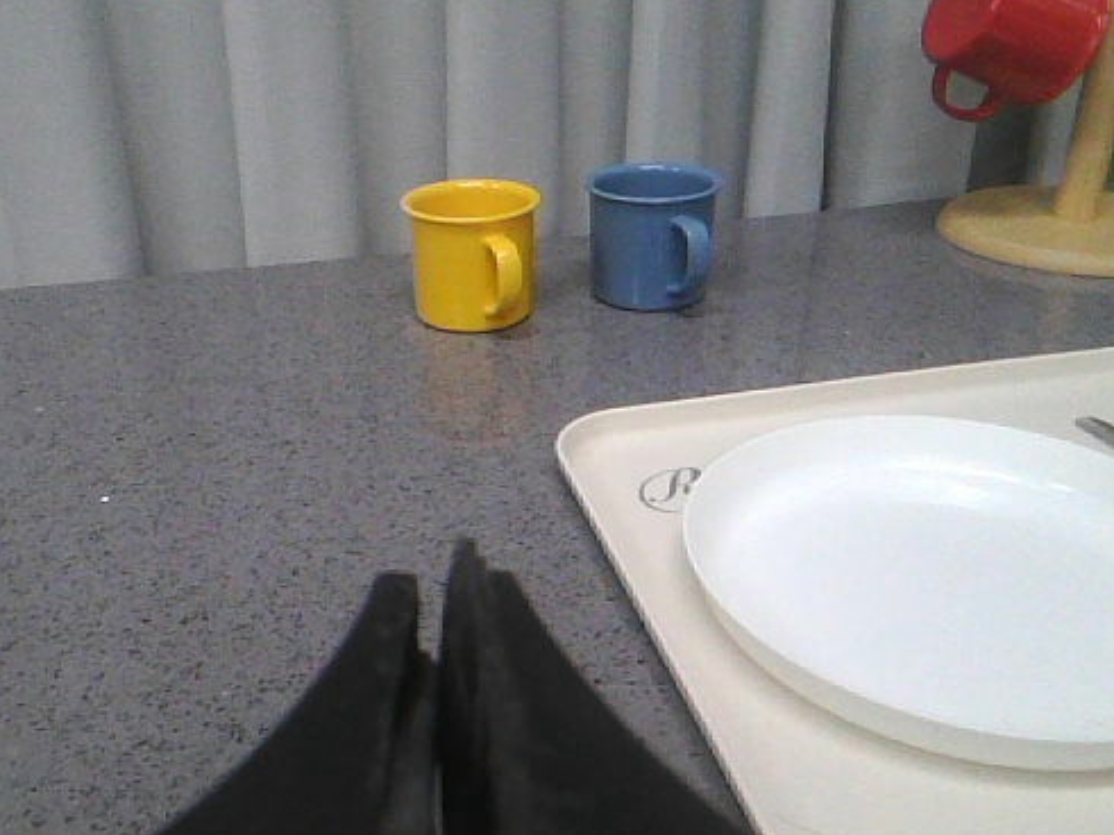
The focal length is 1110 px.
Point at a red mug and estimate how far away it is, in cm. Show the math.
Pixel: (1010, 23)
Edge pixels: (925, 15), (1085, 67)
Size in the image = √((1085 − 925)² + (67 − 15)²) = 168 px
True size ≈ 9.4 cm
Distance from the camera = focal length × true size / size in the image = 1110 × 9.4 / 168 = 62.1 cm
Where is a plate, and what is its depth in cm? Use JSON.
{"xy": [956, 584], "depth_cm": 38.6}
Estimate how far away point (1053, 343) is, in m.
0.57
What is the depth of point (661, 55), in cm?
71.9
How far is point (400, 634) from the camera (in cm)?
10.4
